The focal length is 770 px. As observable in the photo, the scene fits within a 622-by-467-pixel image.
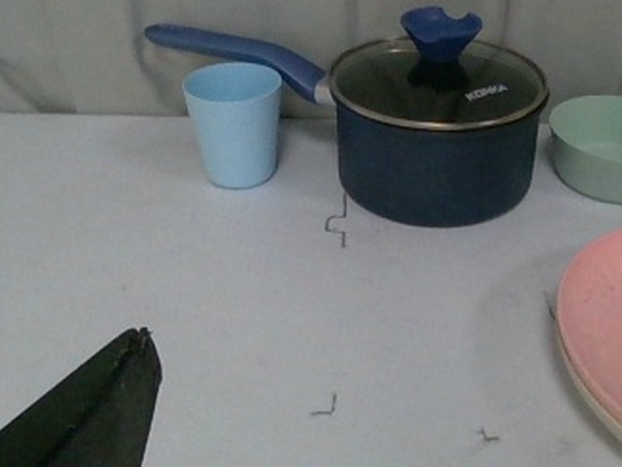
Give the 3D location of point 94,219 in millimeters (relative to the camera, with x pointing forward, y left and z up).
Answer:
(597, 162, 12)

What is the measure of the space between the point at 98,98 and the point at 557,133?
0.413m

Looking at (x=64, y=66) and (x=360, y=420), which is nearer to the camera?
(x=360, y=420)

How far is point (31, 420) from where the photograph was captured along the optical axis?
0.085 metres

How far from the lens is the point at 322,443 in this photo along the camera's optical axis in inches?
16.21

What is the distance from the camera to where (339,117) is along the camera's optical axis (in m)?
0.572

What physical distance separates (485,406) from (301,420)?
10.2cm

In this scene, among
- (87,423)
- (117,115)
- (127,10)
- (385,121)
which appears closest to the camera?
(87,423)

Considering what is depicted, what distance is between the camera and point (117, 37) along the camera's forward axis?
66.3cm

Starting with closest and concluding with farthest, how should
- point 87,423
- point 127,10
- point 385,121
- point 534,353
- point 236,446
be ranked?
point 87,423
point 236,446
point 534,353
point 385,121
point 127,10

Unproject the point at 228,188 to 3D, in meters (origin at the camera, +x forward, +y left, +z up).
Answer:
(0.623, 0.065, 0.037)

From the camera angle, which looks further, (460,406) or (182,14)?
(182,14)

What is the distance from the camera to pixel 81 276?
54.2 cm

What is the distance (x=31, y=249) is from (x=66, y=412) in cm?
51.4

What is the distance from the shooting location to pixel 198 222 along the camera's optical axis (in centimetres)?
58.7

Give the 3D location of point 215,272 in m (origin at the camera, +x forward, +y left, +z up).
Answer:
(0.538, 0.065, -0.026)

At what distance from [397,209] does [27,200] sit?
291mm

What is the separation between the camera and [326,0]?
0.626 m

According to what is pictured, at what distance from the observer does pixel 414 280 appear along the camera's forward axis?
0.519 meters

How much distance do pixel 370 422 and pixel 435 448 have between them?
1.51 inches

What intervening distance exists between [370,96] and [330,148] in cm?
12.7

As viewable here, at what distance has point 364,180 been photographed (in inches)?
22.62
